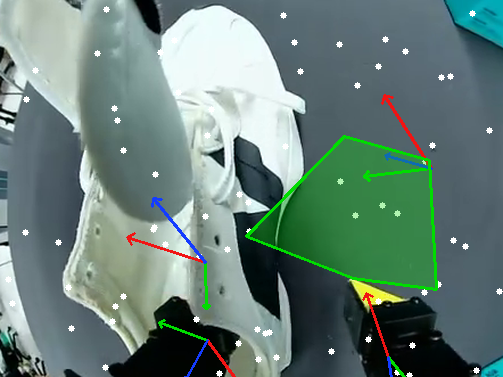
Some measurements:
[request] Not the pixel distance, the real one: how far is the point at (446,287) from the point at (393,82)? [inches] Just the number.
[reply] 7.3
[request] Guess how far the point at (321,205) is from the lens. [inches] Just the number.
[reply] 6.5
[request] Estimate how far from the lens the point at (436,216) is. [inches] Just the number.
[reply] 5.9
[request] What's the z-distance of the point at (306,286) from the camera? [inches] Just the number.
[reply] 6.5
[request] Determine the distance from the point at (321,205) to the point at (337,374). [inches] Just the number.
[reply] 6.1
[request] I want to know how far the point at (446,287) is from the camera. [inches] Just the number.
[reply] 5.6
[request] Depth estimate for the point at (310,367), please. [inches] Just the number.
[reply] 6.3
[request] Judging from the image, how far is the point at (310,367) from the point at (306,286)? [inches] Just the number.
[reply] 3.2
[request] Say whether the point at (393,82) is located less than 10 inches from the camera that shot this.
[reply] Yes.
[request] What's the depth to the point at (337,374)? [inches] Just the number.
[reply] 6.1
